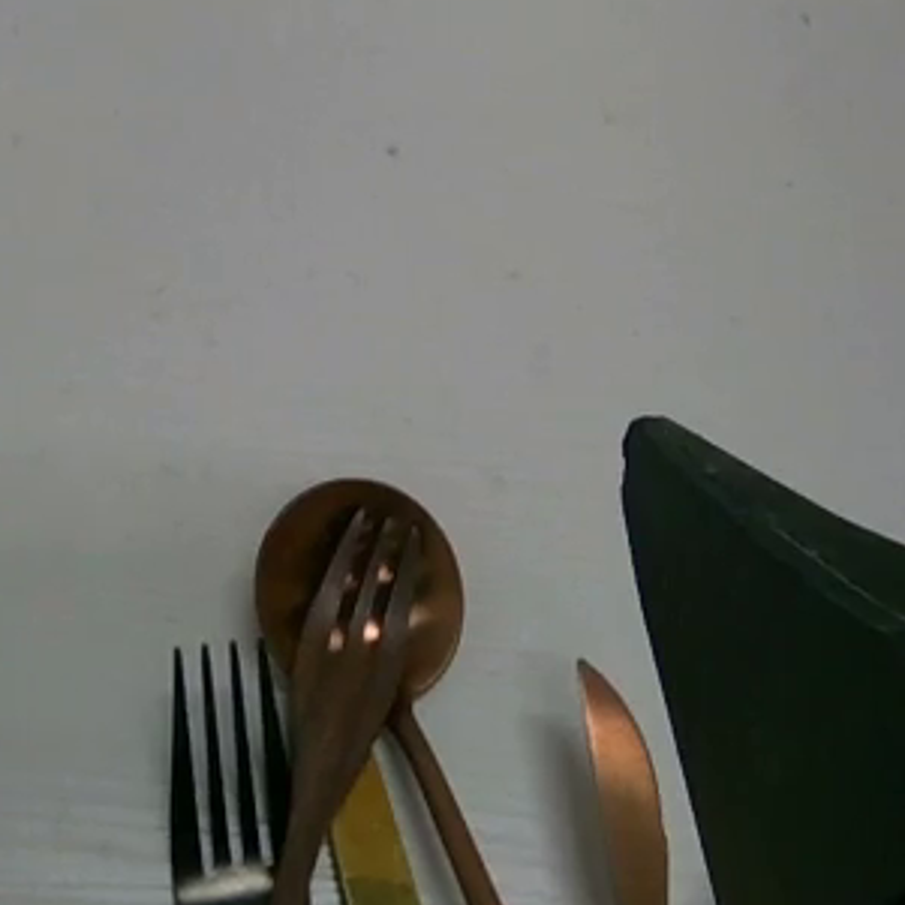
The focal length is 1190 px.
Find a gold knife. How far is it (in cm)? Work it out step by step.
Pixel: (383, 891)
Opposite edges: (343, 904), (412, 883)
Apparent size = sqrt((412 - 343)^2 + (904 - 883)^2) = 72 px
Real size: about 1.4 cm
Distance from the camera = focal length * real size / apparent size = 1190 * 1.4 / 72 = 23.1 cm
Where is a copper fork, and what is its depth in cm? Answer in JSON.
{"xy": [353, 684], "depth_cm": 25.2}
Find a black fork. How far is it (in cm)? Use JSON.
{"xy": [220, 801], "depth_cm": 24.1}
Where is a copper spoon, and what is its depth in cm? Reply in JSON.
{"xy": [440, 608], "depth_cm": 26.6}
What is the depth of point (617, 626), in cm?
28.5
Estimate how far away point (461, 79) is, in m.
0.415
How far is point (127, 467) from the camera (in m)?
0.295
